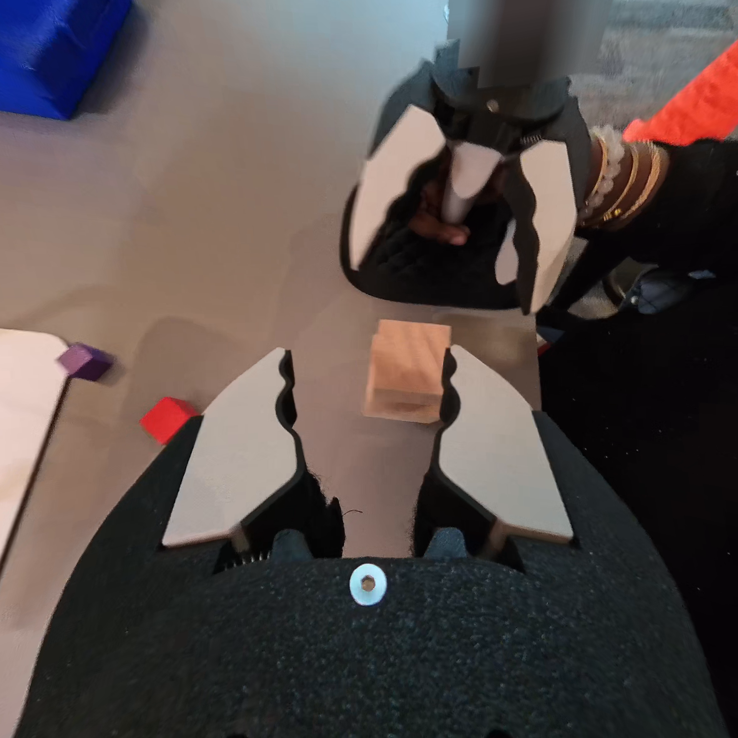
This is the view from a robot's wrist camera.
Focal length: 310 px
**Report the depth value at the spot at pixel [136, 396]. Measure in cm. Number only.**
24.8

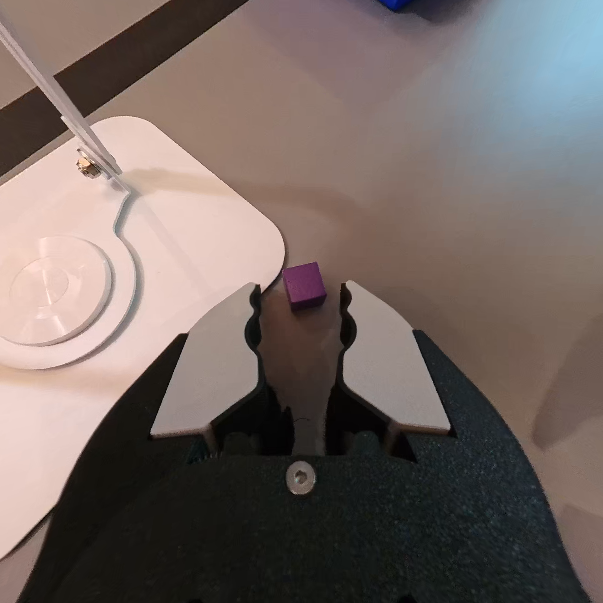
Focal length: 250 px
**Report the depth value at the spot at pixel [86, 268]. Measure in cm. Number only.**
13.9

